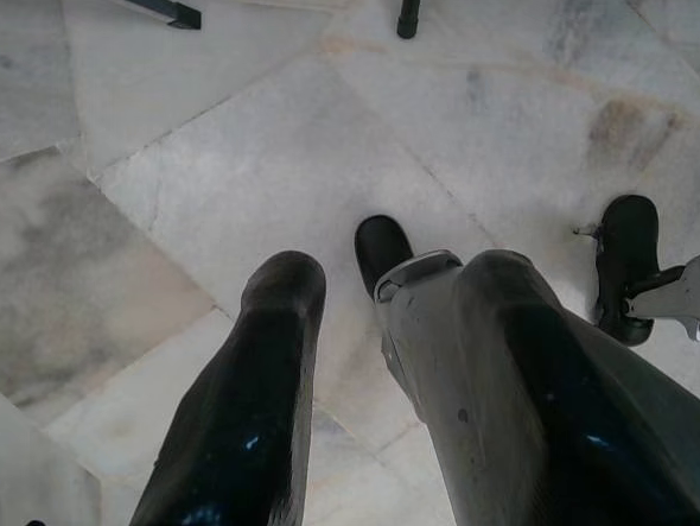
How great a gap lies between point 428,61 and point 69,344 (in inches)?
22.76

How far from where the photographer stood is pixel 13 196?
0.600 metres

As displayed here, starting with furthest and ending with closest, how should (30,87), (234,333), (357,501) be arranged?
(357,501), (30,87), (234,333)

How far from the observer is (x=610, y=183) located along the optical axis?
23.60 inches

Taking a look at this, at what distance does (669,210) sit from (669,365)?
21.2cm

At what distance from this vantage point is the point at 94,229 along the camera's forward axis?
0.605 metres

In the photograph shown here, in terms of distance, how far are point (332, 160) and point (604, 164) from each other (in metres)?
0.340

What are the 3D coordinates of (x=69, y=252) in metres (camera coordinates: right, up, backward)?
(-0.352, 0.014, -0.609)

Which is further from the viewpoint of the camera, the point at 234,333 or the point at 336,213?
the point at 336,213

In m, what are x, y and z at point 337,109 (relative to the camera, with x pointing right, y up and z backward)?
(-0.014, 0.187, -0.588)

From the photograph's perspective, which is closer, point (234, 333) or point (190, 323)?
point (234, 333)

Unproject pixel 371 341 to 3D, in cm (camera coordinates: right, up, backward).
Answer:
(3.0, -10.2, -63.0)

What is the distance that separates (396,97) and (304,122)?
0.117 metres

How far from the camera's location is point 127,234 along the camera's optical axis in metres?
0.606

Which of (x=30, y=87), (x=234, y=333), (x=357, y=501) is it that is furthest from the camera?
(x=357, y=501)

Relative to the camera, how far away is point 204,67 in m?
0.577

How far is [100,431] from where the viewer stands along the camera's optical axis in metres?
0.644

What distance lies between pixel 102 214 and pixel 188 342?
0.192m

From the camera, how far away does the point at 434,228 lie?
610 mm

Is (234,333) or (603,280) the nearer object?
(234,333)

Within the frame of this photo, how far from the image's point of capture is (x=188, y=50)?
0.574 metres

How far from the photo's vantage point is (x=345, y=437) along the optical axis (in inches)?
25.60

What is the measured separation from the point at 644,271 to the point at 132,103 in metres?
0.644
